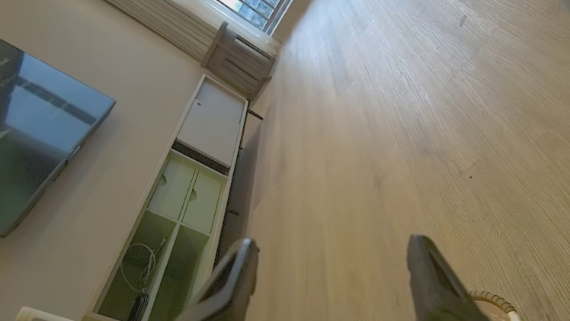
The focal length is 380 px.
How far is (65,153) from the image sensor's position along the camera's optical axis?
1.980 meters

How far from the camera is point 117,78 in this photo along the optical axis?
2.927 metres

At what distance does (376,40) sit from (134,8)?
113.22 inches

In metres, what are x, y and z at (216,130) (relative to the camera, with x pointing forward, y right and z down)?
(2.337, -0.399, -0.171)

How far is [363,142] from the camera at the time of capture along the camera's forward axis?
1234 mm

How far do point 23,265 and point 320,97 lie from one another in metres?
1.447

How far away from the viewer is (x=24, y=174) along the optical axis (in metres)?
1.779

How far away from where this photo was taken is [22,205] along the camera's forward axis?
5.454 ft

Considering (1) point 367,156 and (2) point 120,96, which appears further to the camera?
(2) point 120,96

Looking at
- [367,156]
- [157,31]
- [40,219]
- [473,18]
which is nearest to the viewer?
[473,18]

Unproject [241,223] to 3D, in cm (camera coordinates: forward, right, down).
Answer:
(208.6, -23.5, 34.6)

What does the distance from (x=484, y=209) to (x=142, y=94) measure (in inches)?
107.53

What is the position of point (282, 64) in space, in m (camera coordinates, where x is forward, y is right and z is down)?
(3.261, -0.014, -0.799)

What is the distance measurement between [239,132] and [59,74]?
3.600 feet

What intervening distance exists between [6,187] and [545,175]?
193.3cm

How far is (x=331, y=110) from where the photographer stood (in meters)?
1.660

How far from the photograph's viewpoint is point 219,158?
212.2 cm

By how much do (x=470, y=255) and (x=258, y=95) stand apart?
314.2cm

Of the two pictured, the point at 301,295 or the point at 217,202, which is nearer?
the point at 301,295

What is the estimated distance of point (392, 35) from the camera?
1.441m

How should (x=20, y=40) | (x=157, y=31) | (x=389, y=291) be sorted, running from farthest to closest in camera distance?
(x=157, y=31) → (x=20, y=40) → (x=389, y=291)

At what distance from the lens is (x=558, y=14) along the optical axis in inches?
27.88

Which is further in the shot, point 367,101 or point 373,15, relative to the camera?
point 373,15
